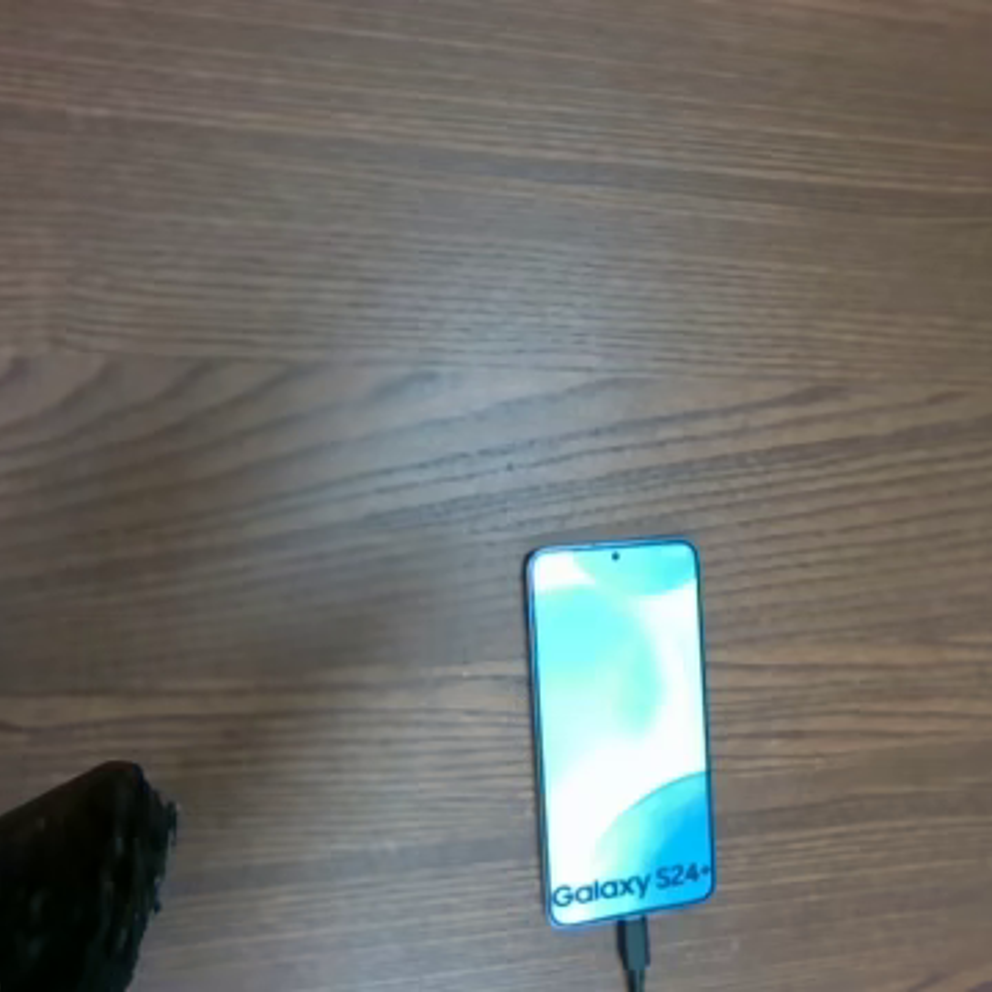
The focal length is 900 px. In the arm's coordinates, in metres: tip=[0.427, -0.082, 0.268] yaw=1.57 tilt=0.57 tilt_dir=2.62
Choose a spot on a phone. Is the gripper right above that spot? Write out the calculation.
Phone: at (615, 632)
Where the gripper would land: (382, 603)
Gap right in the image ≈ 0.095 m
Gap up in the image ≈ -0.013 m
Image right, in the arm's axes = (cos(yaw), sin(yaw)) = (cos(1.57), sin(1.57)) = (0.001, 1.000)
Image up, in the arm's axes = (-sin(yaw), cos(yaw)) = (-1.000, 0.001)
Move = gap right · image right + gap up · image up = 0.095 · (0.001, 1.000) + (-0.013) · (-1.000, 0.001) = (0.013, 0.095) m
Target = tip + move = (0.427, -0.082) + (0.013, 0.095) = (0.440, 0.013) m
Distance to move = √(0.013² + 0.095²) = 0.096 m
Lined up (within 0.02 m)? 0.096 ≥ 0.02, so no
